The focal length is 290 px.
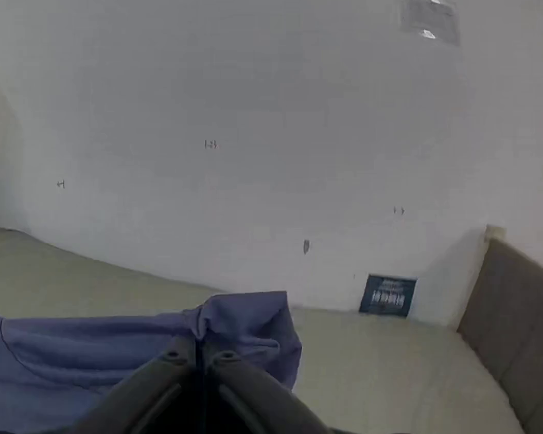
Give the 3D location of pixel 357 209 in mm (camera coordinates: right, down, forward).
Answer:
(266, -23, 884)

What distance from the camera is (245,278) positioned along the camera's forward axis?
3.161 ft

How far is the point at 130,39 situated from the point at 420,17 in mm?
981

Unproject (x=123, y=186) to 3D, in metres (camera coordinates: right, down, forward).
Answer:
(-0.519, -0.108, 0.939)

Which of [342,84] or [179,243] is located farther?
[179,243]

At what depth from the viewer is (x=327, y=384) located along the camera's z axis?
569mm

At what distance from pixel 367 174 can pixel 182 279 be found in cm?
70.6

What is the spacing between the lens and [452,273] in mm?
894

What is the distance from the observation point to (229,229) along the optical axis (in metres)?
0.93

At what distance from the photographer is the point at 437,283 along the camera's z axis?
2.971 feet

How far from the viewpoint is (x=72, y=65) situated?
853 millimetres

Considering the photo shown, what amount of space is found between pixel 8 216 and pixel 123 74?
3.132 feet

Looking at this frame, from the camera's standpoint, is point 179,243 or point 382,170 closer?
point 382,170

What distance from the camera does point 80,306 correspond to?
0.66 meters

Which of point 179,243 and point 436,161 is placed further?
point 179,243

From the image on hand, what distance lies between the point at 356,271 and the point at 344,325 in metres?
0.18

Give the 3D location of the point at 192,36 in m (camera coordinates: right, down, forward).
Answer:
(-0.228, -0.587, 0.806)

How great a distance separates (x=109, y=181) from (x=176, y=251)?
36.1 cm

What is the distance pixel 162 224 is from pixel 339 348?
68.2 centimetres

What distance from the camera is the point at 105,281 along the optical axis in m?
0.83

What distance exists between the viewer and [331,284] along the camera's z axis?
0.94 meters
